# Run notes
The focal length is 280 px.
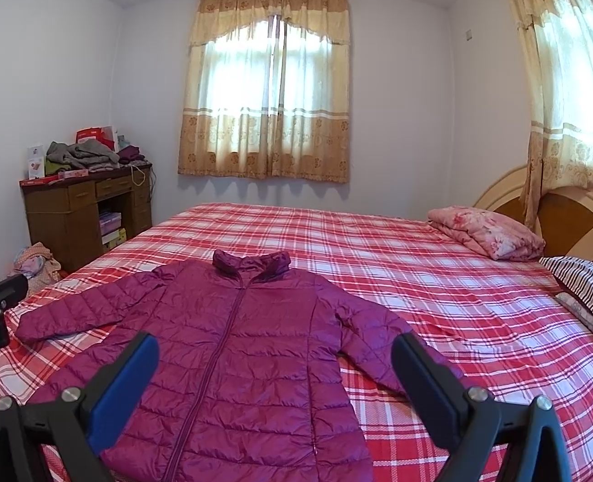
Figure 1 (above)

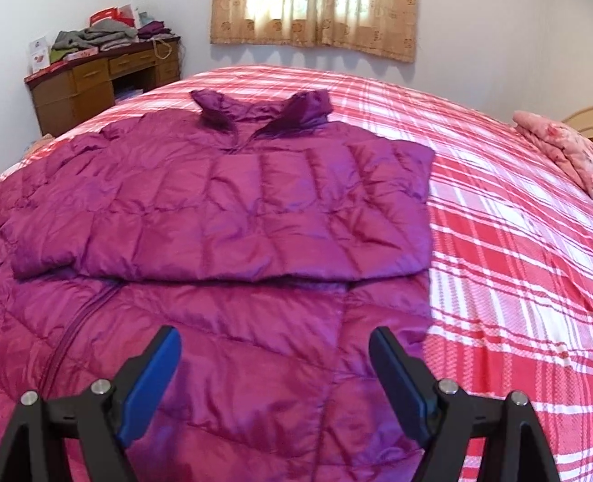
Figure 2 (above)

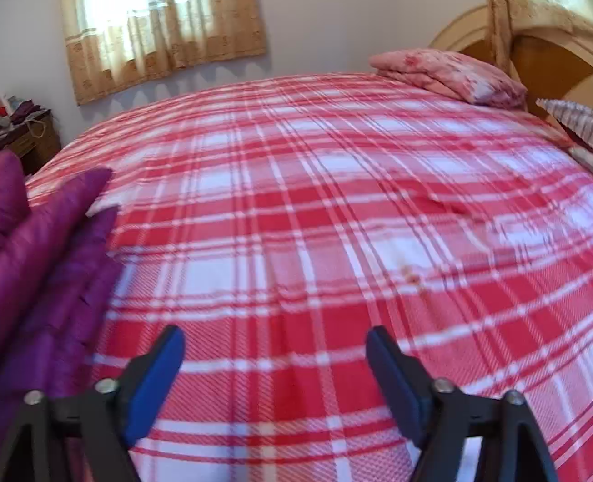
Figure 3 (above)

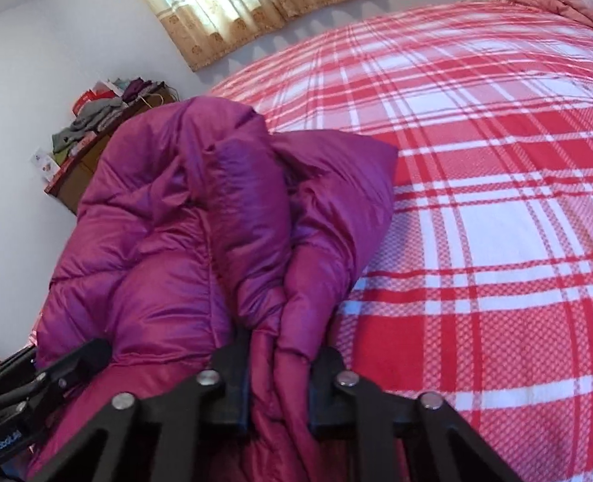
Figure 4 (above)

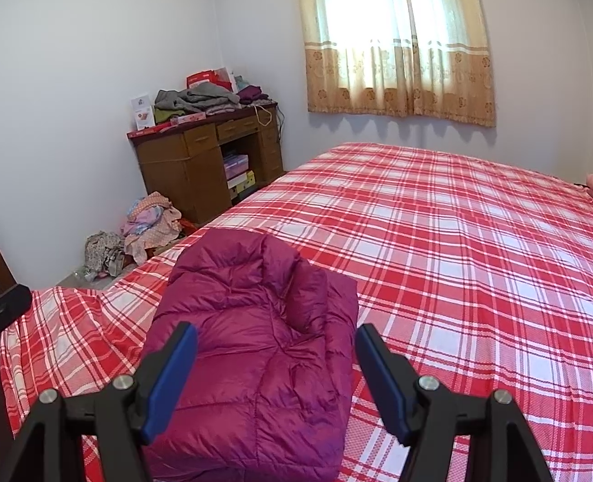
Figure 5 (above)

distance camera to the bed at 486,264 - 0.4 metres.
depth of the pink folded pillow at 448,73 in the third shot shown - 0.7 metres.
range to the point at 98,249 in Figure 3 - 0.2 metres.
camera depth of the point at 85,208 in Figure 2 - 0.2 metres.
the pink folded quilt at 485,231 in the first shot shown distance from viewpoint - 1.0 metres.
